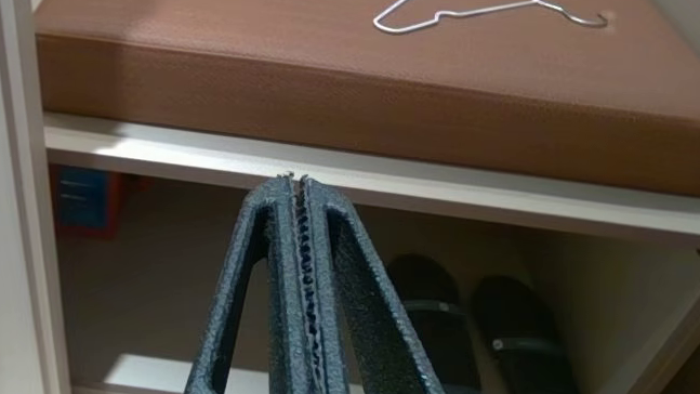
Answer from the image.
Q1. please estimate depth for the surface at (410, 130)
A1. About 69.5 cm from the camera.

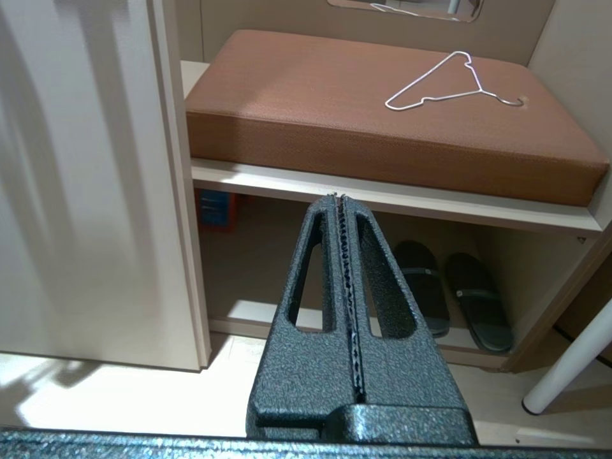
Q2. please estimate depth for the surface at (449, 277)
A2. About 102.1 cm from the camera.

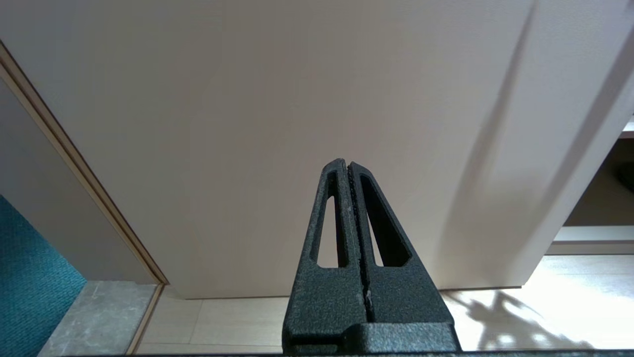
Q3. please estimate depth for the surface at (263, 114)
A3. About 52.5 cm from the camera.

